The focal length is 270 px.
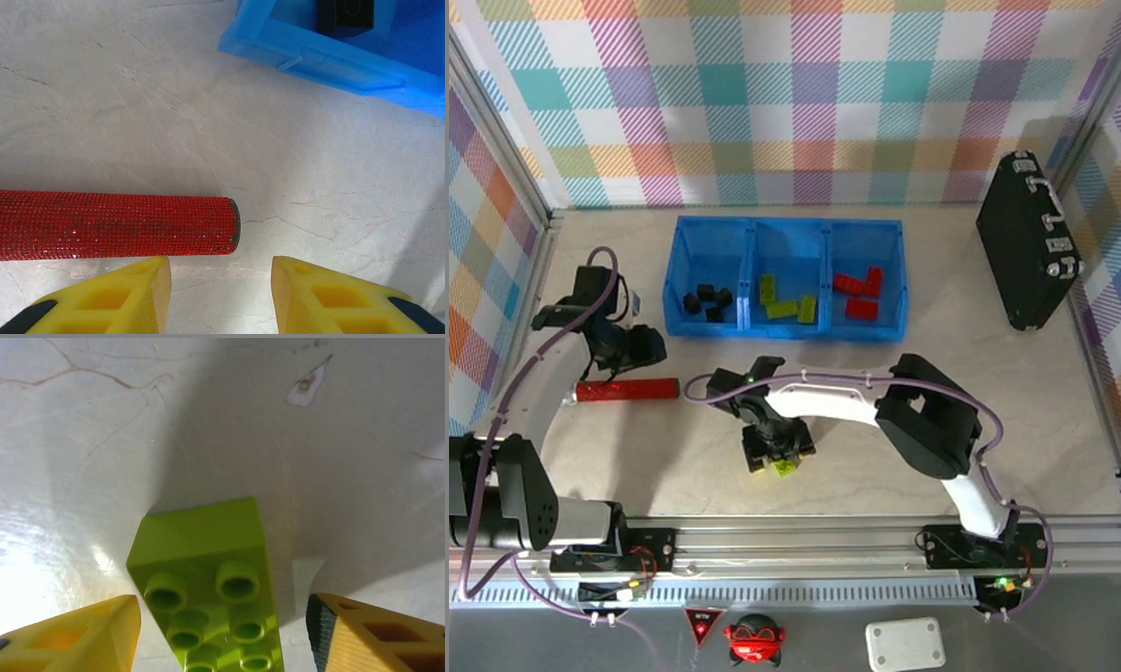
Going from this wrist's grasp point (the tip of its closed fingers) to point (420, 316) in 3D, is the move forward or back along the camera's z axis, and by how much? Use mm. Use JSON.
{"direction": "back", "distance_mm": 37}

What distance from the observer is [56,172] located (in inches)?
6.83

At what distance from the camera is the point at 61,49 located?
0.164 metres

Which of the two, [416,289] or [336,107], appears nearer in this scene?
[336,107]

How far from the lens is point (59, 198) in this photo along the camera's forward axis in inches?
6.04

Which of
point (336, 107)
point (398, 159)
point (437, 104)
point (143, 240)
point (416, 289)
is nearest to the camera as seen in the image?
point (143, 240)

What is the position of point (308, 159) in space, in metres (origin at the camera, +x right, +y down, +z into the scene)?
(0.072, -0.007, 0.219)

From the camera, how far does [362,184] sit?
236 millimetres

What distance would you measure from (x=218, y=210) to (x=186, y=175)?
0.039m

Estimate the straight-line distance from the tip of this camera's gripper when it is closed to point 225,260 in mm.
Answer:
126

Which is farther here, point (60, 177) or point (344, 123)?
point (344, 123)

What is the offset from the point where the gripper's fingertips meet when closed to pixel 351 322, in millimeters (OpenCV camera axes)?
(27, -2, -36)

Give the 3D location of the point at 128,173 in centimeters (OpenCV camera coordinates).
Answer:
(-6.1, 0.4, 18.5)

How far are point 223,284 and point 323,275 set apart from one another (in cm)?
15.8

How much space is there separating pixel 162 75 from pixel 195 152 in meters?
0.056

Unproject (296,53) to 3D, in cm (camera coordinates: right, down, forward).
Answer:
(4.2, -6.1, 14.4)

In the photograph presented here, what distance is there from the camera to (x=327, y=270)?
0.076 metres

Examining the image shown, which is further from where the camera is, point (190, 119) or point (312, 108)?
point (312, 108)

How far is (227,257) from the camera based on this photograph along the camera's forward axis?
0.213 metres

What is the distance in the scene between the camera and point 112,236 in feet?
0.501

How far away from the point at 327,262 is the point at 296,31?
19.0cm

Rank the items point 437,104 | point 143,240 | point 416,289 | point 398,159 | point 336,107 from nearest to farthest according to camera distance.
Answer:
point 143,240 → point 437,104 → point 336,107 → point 398,159 → point 416,289

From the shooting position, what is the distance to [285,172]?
0.215 meters

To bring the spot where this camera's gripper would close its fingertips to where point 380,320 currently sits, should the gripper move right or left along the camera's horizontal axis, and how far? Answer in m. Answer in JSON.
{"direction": "right", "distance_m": 0.033}

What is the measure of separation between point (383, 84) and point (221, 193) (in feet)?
0.424

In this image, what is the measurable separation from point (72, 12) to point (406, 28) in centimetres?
23.3

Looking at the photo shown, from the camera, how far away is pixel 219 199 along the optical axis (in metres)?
0.181
